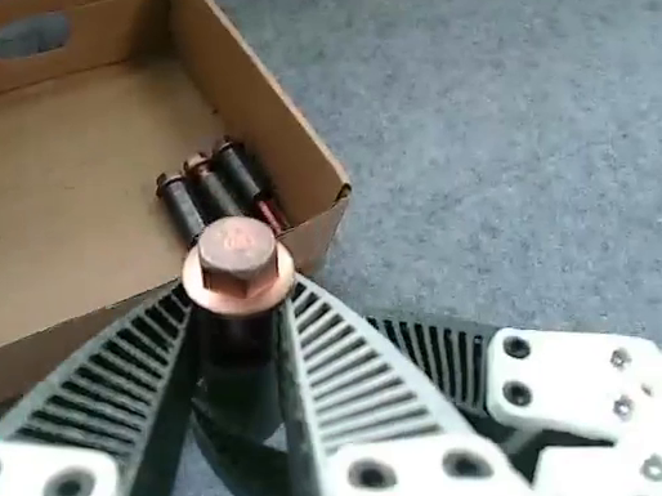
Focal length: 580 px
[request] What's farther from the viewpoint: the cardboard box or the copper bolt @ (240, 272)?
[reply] The cardboard box.
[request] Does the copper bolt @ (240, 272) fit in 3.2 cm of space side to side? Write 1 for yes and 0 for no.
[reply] 1
